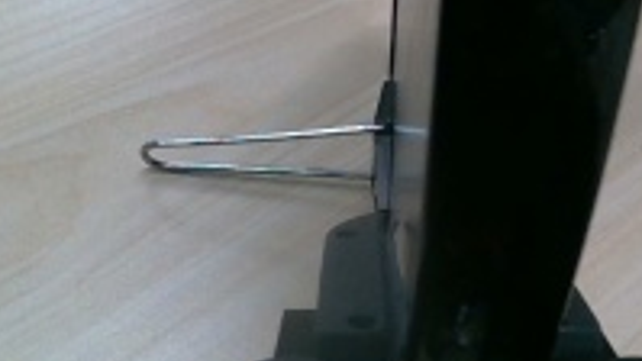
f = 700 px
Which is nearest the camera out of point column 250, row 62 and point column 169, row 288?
point column 169, row 288
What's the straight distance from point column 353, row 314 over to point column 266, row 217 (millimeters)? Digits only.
129
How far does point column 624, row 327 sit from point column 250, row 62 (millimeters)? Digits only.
150
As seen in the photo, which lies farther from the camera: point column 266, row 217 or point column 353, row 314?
point column 266, row 217
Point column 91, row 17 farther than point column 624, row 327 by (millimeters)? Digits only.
33
